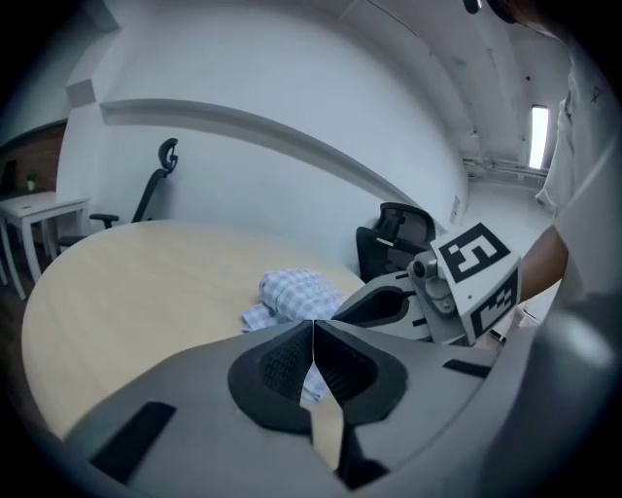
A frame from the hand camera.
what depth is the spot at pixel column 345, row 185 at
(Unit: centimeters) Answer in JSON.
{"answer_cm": 131.5}
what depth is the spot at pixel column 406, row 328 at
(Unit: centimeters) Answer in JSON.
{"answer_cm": 11.4}
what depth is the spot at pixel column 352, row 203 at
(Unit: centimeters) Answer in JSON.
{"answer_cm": 141.1}
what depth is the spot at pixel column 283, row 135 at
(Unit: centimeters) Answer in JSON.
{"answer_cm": 96.7}
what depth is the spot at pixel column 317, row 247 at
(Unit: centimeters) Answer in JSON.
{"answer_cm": 142.4}
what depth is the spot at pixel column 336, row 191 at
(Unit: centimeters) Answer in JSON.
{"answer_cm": 130.2}
